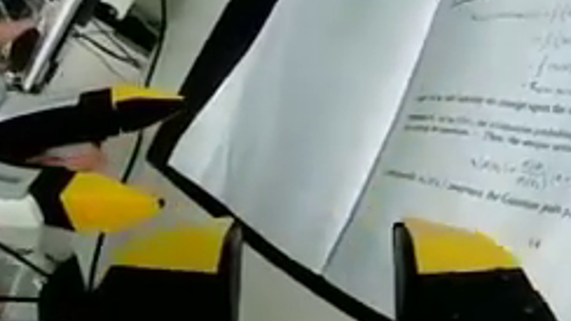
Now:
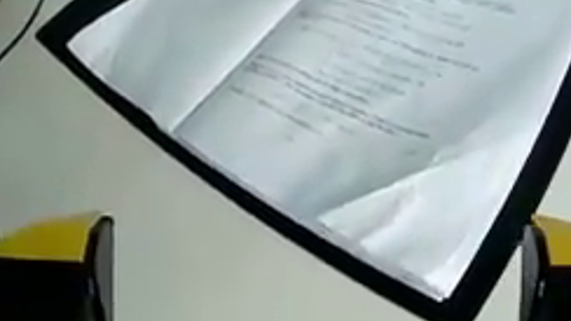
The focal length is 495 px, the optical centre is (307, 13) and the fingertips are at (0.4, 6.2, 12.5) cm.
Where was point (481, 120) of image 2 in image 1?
out of view
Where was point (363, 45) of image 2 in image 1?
out of view
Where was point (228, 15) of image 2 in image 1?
[362, 32]
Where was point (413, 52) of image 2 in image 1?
out of view
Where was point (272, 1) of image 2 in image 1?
out of view
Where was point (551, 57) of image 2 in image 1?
out of view
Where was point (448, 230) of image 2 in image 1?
out of view
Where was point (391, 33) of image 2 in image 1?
out of view
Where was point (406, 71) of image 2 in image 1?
out of view
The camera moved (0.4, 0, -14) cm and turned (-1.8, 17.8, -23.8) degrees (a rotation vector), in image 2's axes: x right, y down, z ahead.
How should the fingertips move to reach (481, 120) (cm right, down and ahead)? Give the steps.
Match in image 1: out of view, so can't triangulate
Depth by eye ≈ 22.4 cm
Right of the camera ≈ 8.4 cm
Down from the camera ≈ 5.1 cm
Offset = (right, down, depth) - fingertips = (8.4, 5.1, 22.4) - (0.4, 6.2, 12.5) = (8.0, -1.1, 9.9) cm
Between the fingers? no
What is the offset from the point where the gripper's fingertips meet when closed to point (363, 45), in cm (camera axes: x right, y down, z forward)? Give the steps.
Match in image 1: out of view, so can't triangulate
Depth by eye ≈ 29.1 cm
Right of the camera = (x - centre x) · depth / focal length = (363 - 307) · 29.1 / 495 = 3.3 cm
Down from the camera = (y - centre y) · depth / focal length = (45 - 13) · 29.1 / 495 = 1.9 cm
Offset = (right, down, depth) - fingertips = (3.3, 1.9, 29.1) - (0.4, 6.2, 12.5) = (2.9, -4.3, 16.6) cm
Between the fingers? no
